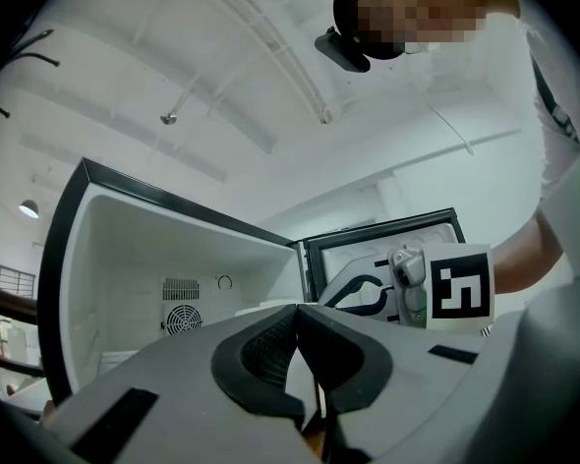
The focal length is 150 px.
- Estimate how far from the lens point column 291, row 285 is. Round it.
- The depth is 0.36 m.
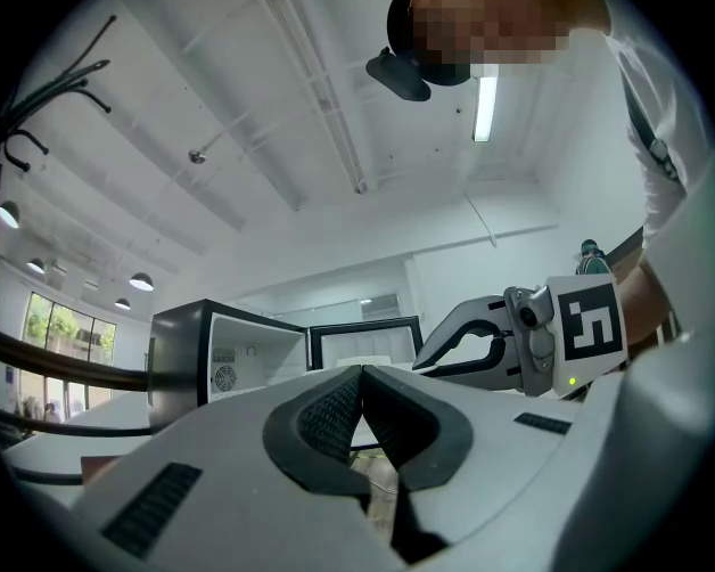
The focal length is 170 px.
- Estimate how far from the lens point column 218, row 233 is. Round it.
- The depth is 3.97 m.
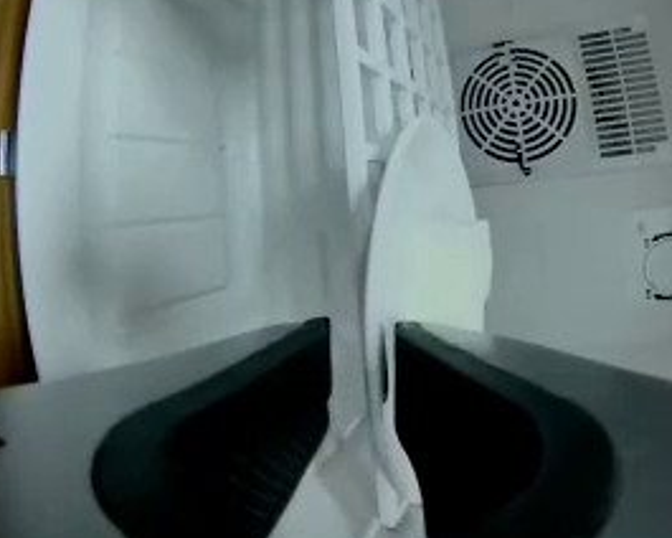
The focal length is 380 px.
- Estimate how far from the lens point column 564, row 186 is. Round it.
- The depth is 0.24 m.
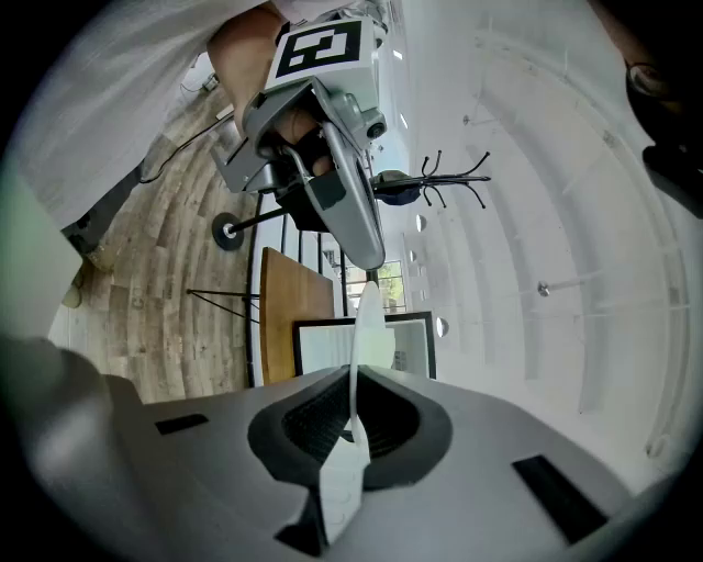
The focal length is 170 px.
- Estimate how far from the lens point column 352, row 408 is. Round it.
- The depth is 0.09 m.
